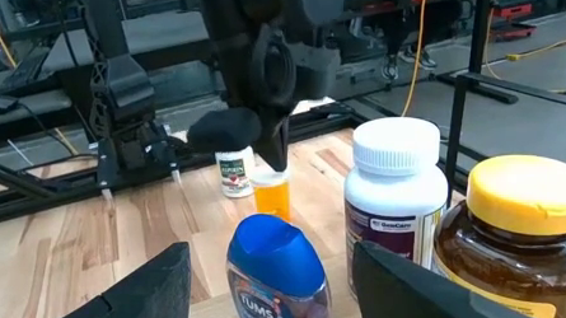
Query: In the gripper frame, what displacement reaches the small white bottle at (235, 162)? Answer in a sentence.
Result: Move the gripper 1.6 centimeters left, 9.7 centimeters down and 40.4 centimeters forward.
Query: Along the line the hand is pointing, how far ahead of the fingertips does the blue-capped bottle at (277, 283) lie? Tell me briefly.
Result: Around 10.2 centimeters to go.
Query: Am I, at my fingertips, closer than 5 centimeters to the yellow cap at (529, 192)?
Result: no
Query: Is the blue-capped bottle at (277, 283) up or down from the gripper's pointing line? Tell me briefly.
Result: Move the gripper down.
